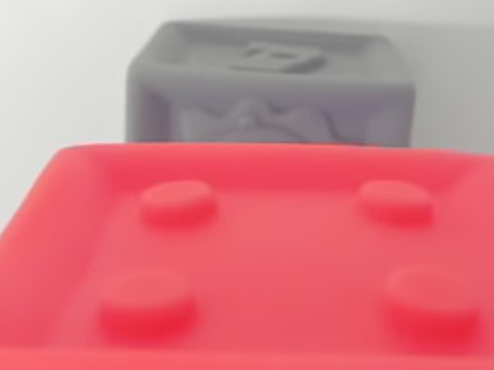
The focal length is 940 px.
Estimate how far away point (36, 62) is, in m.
0.225
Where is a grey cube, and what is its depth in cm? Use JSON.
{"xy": [208, 80], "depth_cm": 17.4}
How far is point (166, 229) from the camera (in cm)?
8.9
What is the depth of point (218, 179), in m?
0.101
